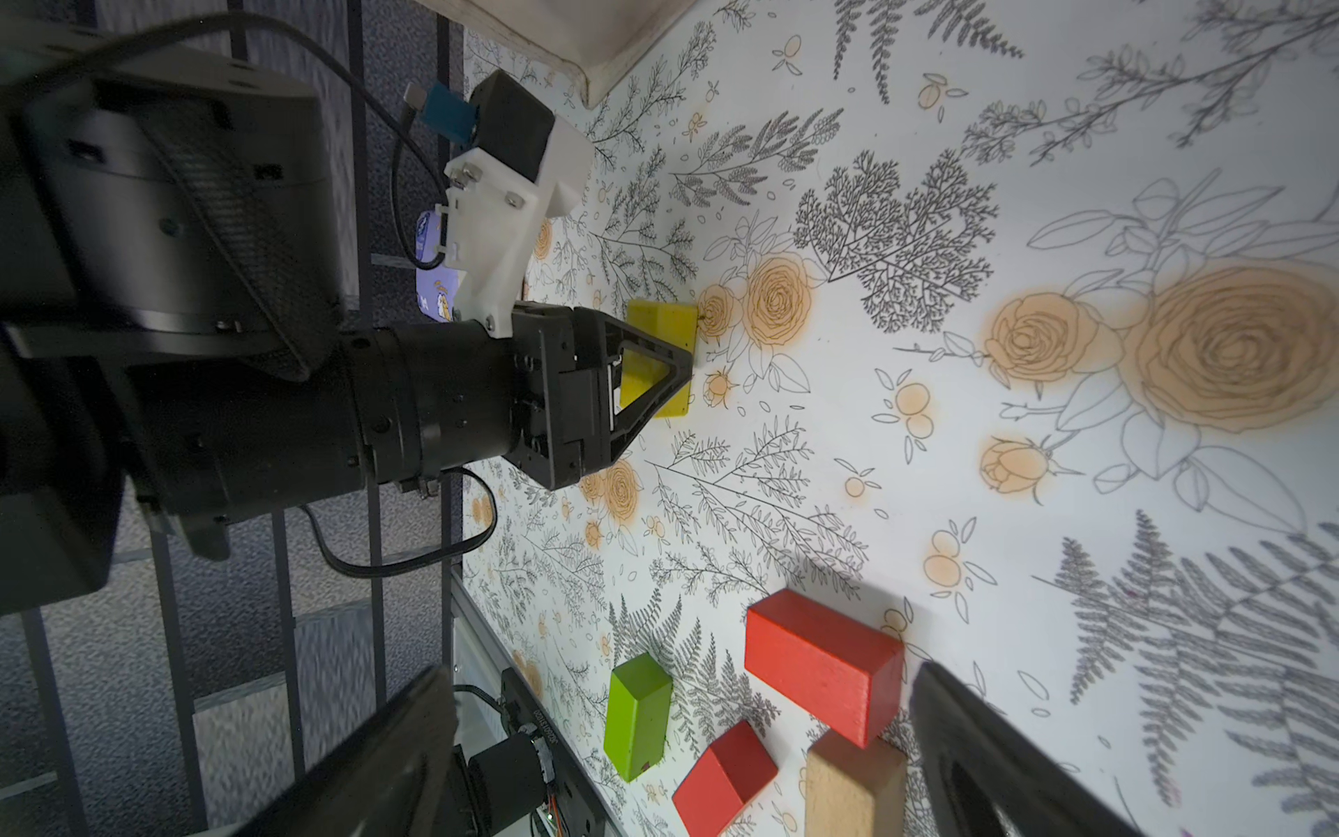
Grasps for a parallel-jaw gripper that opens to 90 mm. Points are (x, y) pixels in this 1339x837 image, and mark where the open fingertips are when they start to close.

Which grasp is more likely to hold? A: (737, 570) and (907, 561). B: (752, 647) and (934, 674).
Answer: B

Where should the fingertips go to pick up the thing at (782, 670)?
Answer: [[754, 596], [930, 711]]

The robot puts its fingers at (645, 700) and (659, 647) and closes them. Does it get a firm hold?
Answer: No

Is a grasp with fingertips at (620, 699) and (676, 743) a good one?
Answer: Yes

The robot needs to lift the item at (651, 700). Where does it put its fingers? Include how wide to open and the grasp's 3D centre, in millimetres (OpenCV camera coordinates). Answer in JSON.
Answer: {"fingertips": [[633, 647], [672, 702]], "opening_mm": 44, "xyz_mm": [-16, 155, 309]}

